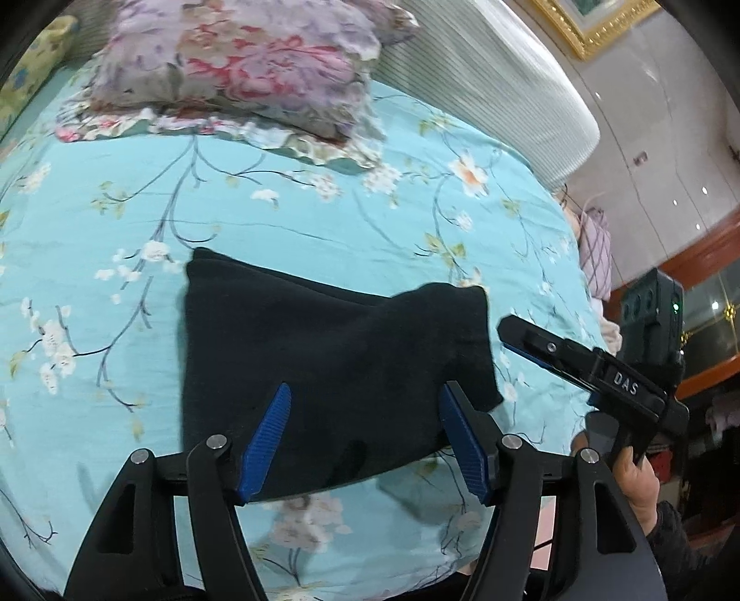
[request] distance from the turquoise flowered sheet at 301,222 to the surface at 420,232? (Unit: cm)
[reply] 16.6
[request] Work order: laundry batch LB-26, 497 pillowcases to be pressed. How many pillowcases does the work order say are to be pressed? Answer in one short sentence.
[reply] The work order says 497 pillowcases are to be pressed.
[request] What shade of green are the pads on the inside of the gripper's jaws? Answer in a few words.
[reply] They're blue, not green.
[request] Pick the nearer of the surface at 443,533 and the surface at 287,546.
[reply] surface at 287,546
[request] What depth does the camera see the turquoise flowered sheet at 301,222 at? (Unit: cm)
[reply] 29.5
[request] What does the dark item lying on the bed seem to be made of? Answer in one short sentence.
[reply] It seems to be made of soft black fabric.
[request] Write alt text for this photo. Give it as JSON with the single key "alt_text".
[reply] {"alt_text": "A black gripper with two jaws held above a folded dark cloth on a bed with flowery bedding"}
